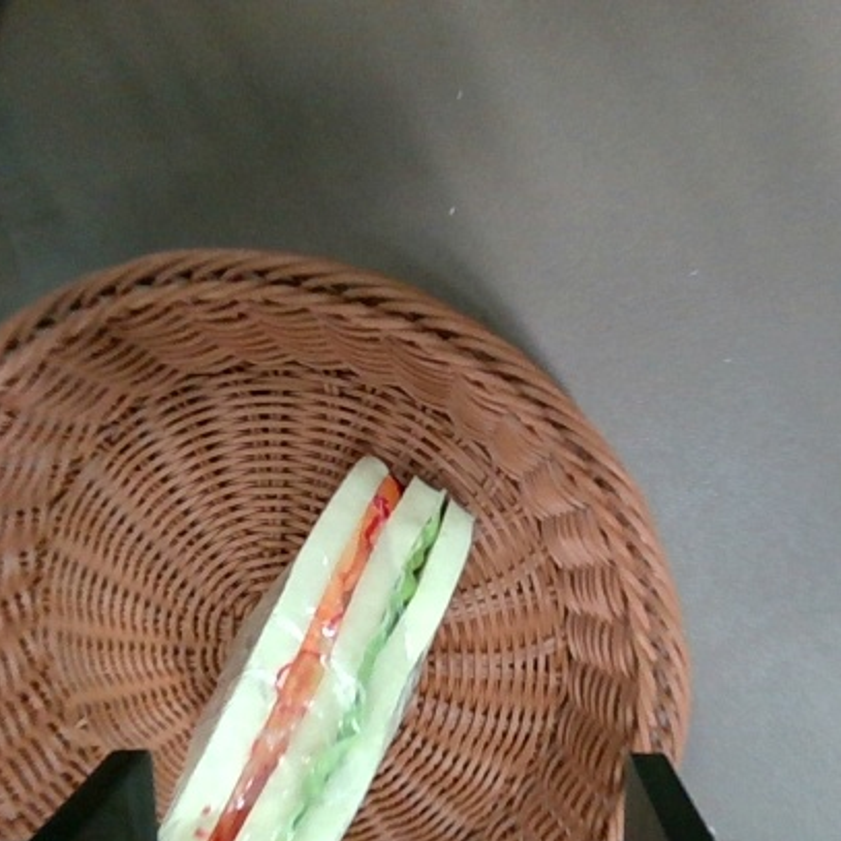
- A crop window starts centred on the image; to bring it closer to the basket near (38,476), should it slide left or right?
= left
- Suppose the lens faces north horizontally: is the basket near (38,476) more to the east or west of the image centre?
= west
